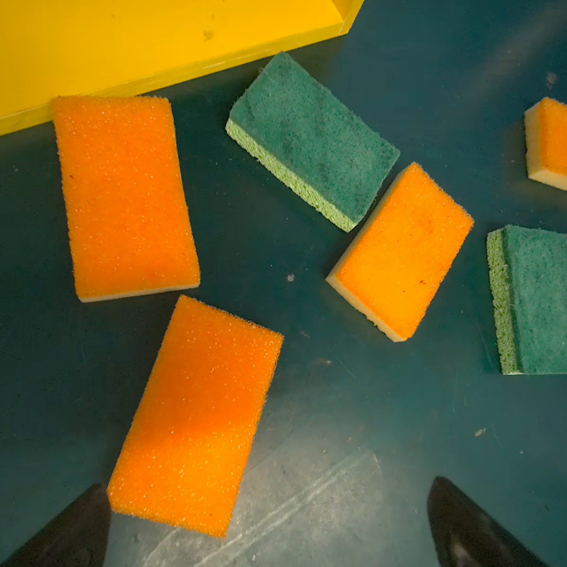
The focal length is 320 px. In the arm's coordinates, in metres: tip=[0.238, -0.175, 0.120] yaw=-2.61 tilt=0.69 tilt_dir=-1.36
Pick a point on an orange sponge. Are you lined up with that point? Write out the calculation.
Orange sponge: pixel (197, 417)
Where the gripper would land if it went straight down: (221, 441)
Offset right in the picture ~ -0.014 m
Offset up in the picture ~ 0.013 m
Picture right, in the arm's axes = (cos(yaw), sin(yaw)) = (cos(-2.61), sin(-2.61)) = (-0.862, -0.507)
Picture up, in the arm's axes = (-sin(yaw), cos(yaw)) = (0.507, -0.862)
Move = offset right * picture right + offset up * picture up = -0.014 * (-0.862, -0.507) + 0.013 * (0.507, -0.862) = (0.019, -0.004) m
New position = tip + move = (0.238, -0.175) + (0.019, -0.004) = (0.257, -0.179) m
Distance to move = sqrt(0.019**2 + (-0.004)**2) = 0.019 m
Lined up (within 0.02 m)? 0.019 < 0.02, so yes
